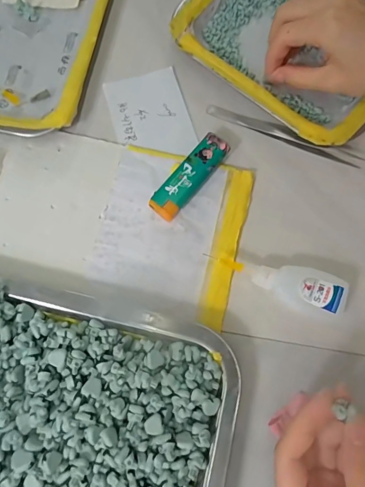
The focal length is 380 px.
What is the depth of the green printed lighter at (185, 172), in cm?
30.2
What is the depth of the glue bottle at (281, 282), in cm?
27.9
